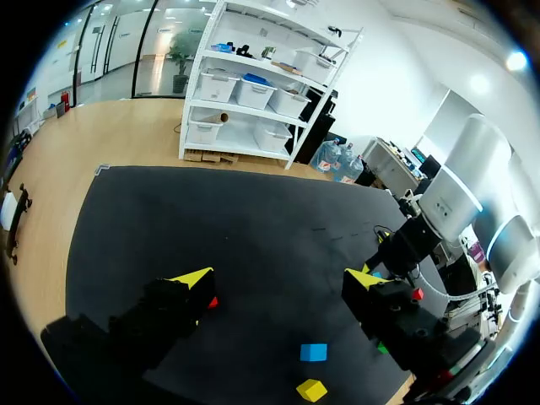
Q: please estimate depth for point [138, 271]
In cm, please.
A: Around 19.4 centimetres.
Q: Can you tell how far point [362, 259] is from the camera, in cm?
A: Around 40.6 centimetres.
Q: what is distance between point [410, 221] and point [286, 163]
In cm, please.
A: Around 177.2 centimetres.
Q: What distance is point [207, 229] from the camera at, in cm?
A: Around 29.8 centimetres.
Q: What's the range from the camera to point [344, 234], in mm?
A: Around 441 millimetres.
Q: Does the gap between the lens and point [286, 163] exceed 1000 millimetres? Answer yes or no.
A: Yes.
